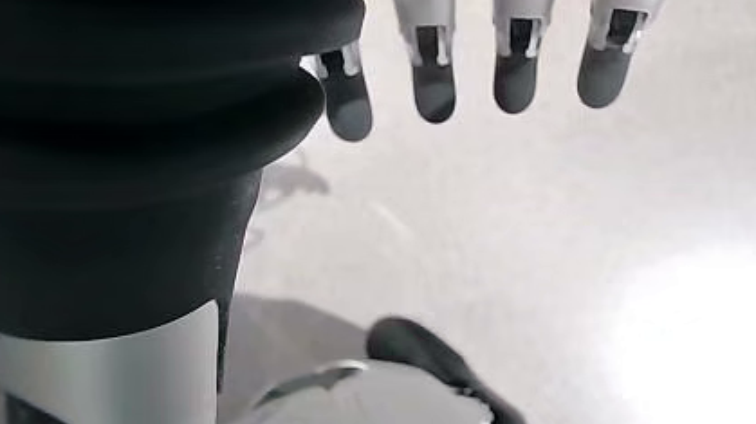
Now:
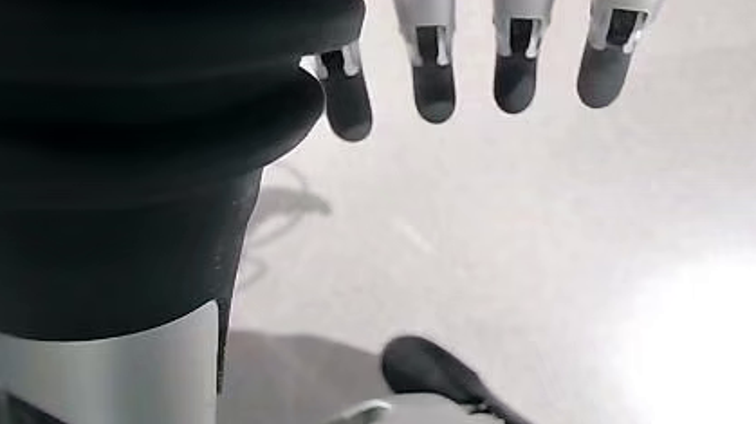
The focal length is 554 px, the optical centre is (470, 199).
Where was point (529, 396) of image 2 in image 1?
[514, 381]
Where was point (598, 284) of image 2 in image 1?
[590, 272]
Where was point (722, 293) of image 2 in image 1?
[715, 286]
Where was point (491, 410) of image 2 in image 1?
[476, 394]
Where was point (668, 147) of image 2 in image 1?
[668, 136]
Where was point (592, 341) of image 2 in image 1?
[581, 330]
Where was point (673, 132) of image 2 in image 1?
[674, 121]
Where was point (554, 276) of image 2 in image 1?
[546, 263]
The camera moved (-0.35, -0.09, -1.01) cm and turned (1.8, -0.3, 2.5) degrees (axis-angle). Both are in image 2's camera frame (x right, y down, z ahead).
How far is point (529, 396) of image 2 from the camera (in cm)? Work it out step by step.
In image 1: (514, 381)
Lens distortion: small
Without the rotation = (514, 381) rotated by (-1.8, 0.3, -2.5) degrees = (526, 398)
Shift in x = 526 - 529 = -3 px, too small to triangulate
Estimated depth ≈ 53.0 cm
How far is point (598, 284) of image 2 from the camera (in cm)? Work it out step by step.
In image 1: (590, 272)
Lens distortion: small
Without the rotation = (590, 272) rotated by (-1.8, 0.3, -2.5) degrees = (597, 284)
Shift in x = 597 - 598 = -1 px, too small to triangulate
Estimated depth ≈ 54.9 cm
